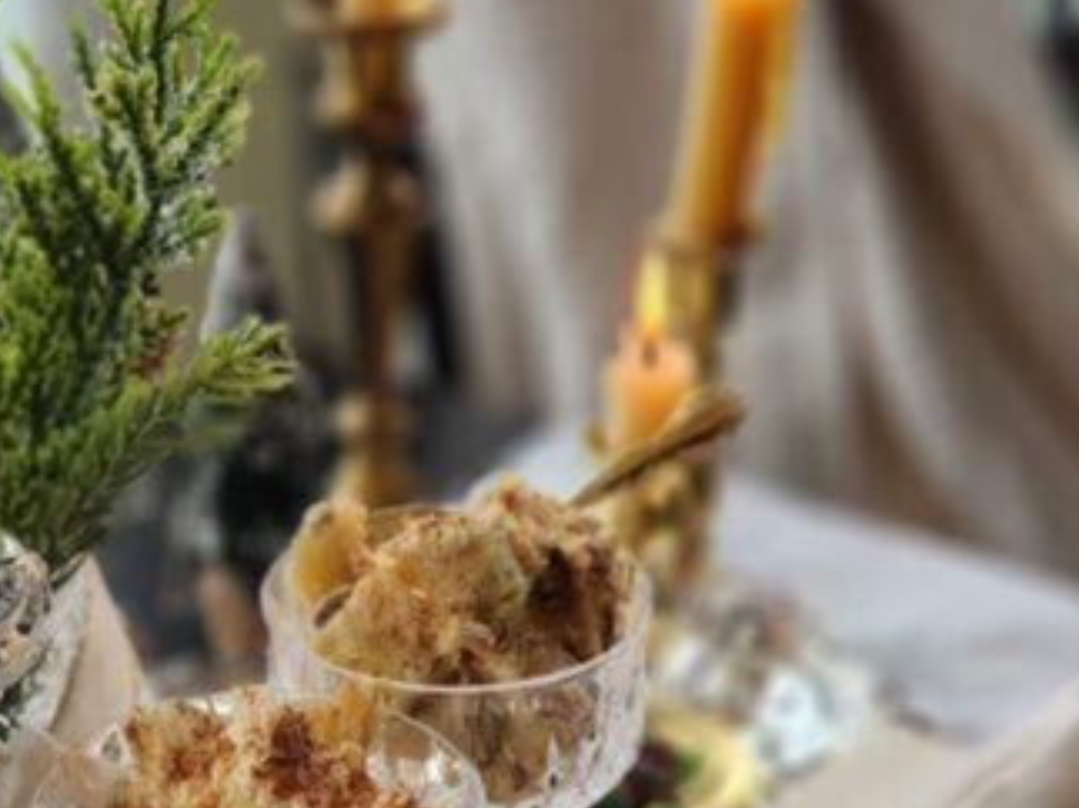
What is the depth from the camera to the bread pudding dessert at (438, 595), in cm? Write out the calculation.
Opposite edges: (300, 613), (633, 561)
Physical span across the line of sight: about 8.6 cm
Apparent span = sqrt((633 - 300)^2 + (613 - 561)^2) = 337 px
Focal length: about 2200 px
Distance from the camera = focal length * physical span / apparent span = 2200 * 8.6 / 337 = 56.1 cm
